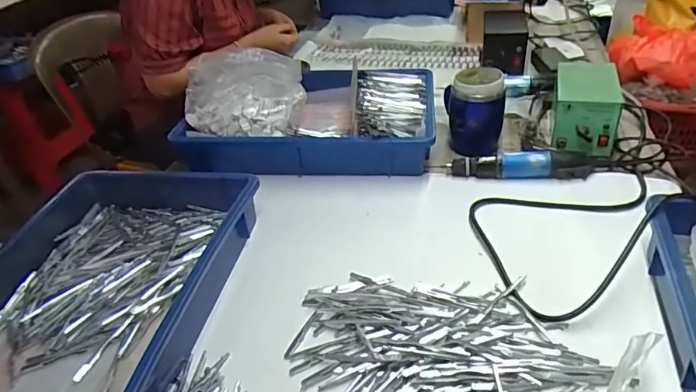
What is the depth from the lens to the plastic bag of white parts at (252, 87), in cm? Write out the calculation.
Edge pixels: (185, 92), (306, 92)
Actual size across the line of sight ≈ 20.6 cm
Size in pixels = 306 - 185 = 121 px
Focal length ≈ 480 px
Depth = focal length * actual size / size in pixels = 480 * 20.6 / 121 = 81.7 cm
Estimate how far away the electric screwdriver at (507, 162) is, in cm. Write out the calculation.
Edge pixels: (428, 166), (604, 166)
Actual size across the line of sight ≈ 27.0 cm
Size in pixels = 604 - 428 = 176 px
Depth = focal length * actual size / size in pixels = 480 * 27.0 / 176 = 73.6 cm
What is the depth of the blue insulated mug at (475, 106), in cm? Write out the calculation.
Edge pixels: (474, 67), (474, 157)
Actual size across the line of sight ≈ 15.1 cm
Size in pixels = 157 - 67 = 90 px
Depth = focal length * actual size / size in pixels = 480 * 15.1 / 90 = 80.5 cm
